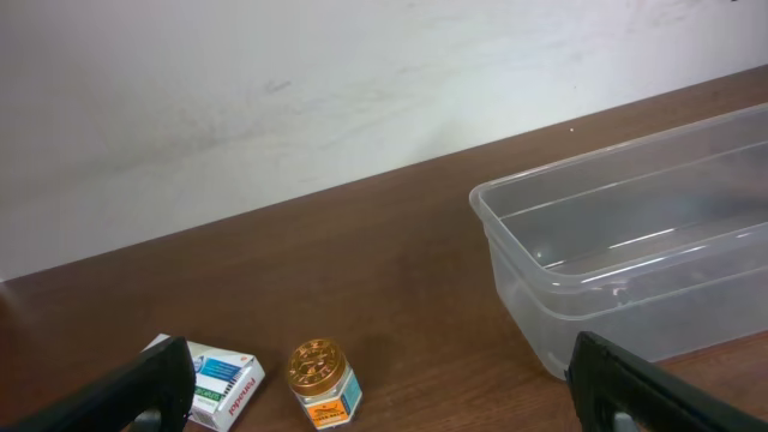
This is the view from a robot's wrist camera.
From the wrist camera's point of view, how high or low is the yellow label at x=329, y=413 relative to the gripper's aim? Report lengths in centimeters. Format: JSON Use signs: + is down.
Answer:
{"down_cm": 16.2}
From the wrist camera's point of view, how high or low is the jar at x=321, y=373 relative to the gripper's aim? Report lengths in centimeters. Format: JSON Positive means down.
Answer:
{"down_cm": 13.1}
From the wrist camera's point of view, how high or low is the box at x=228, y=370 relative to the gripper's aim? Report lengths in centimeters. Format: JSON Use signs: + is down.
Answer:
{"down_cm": 16.8}
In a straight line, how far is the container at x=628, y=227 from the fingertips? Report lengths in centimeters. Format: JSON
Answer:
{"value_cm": 33.5}
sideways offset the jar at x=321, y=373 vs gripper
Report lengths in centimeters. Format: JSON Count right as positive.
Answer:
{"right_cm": -4.2}
